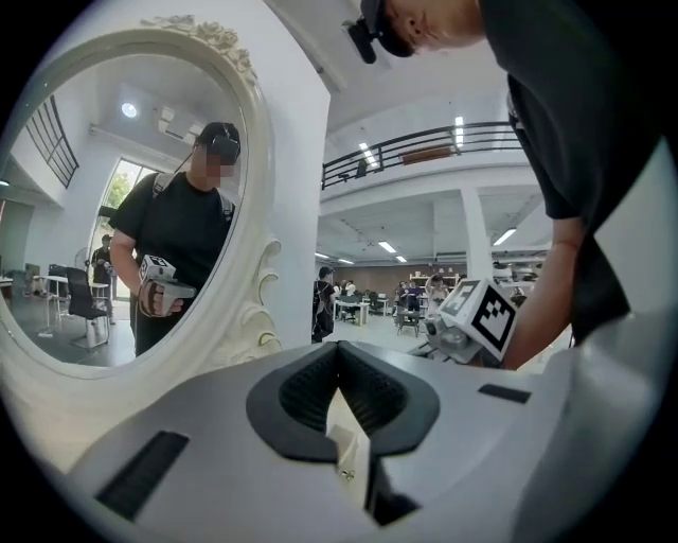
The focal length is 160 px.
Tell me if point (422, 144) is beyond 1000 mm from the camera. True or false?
True.

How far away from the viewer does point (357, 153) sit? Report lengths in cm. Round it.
278 cm.

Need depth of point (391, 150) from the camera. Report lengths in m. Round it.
2.53 m.

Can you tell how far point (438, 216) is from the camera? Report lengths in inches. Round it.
110 in.

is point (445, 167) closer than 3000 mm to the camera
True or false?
True.

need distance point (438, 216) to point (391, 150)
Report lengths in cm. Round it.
158 cm.

